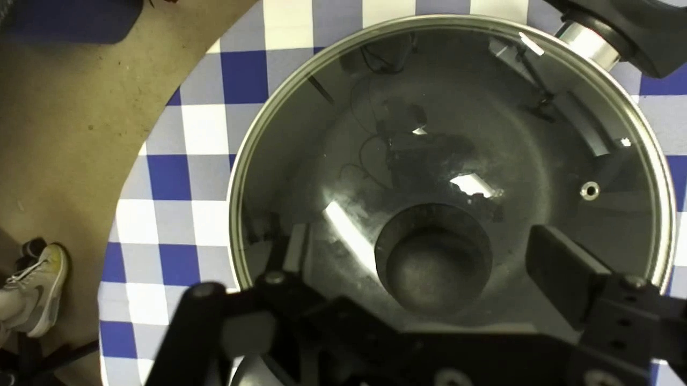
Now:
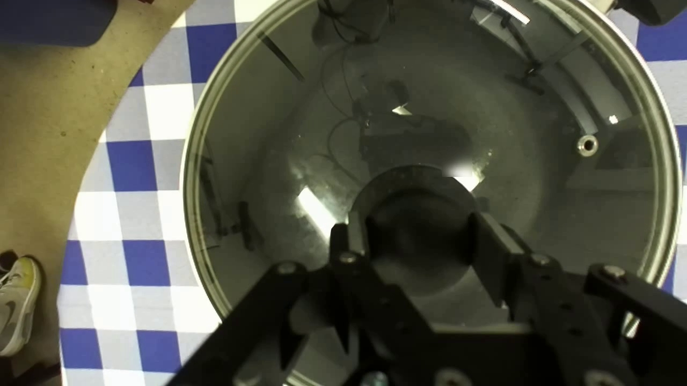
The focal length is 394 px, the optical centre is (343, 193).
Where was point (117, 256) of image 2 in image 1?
[154, 258]
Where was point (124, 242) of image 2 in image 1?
[160, 246]
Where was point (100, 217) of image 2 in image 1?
[138, 223]
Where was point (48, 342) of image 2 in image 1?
[73, 324]
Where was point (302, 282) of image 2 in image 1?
on the gripper
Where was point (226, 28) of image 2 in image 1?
[257, 54]
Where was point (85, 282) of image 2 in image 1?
[123, 280]
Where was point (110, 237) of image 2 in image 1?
[147, 240]
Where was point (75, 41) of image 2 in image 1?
[103, 39]
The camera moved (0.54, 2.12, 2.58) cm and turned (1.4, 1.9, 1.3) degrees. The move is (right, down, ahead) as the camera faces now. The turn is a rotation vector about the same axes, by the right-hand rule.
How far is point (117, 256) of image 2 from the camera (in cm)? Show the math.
Match in image 1: (154, 258)
Lens distortion: small
With the camera's turn undone = (154, 258) rotated by (-1.4, -1.9, -1.3) degrees = (138, 274)
Disparity in x = 138 - 117 = 21 px
Pixels from centre = 138 - 343 = -205 px
Depth = (focal length * move right - pixels from centre * move ahead) / disparity = (394 * 0.54 - (-205) * 2.58) / 21 = (212.76 - (-528.9)) / 21 = 741.66 / 21 = 35.3 cm
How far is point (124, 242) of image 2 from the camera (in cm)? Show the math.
Match in image 1: (160, 246)
Lens distortion: small
With the camera's turn undone = (160, 246) rotated by (-1.4, -1.9, -1.3) degrees = (145, 261)
Disparity in x = 145 - 124 = 21 px
Pixels from centre = 145 - 343 = -198 px
Depth = (focal length * move right - pixels from centre * move ahead) / disparity = (394 * 0.54 - (-198) * 2.58) / 21 = (212.76 - (-510.84)) / 21 = 723.6 / 21 = 34.5 cm
